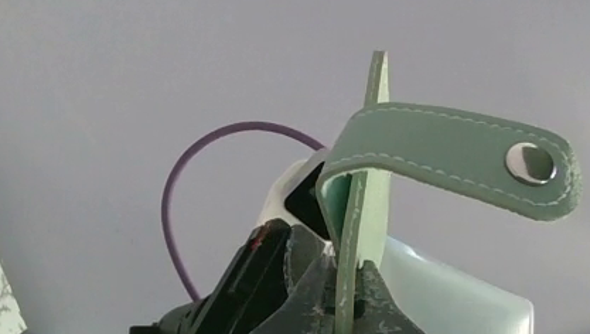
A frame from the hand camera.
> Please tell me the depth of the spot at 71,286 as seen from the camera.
~0.804 m
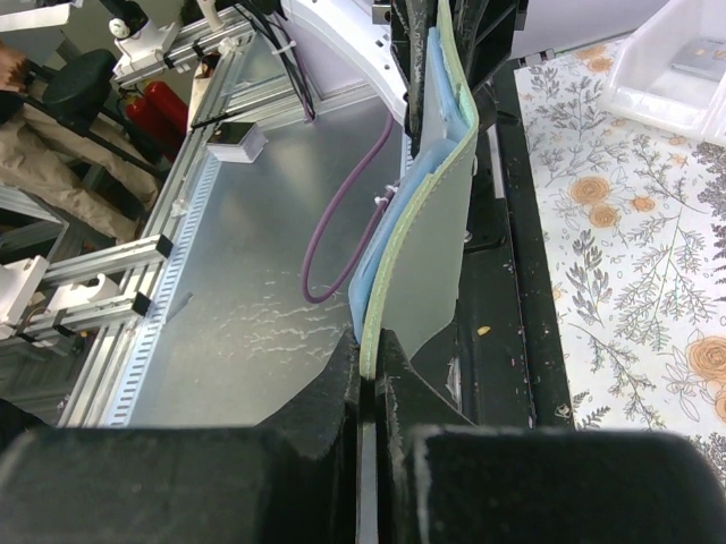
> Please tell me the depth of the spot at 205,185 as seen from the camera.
~0.837 m
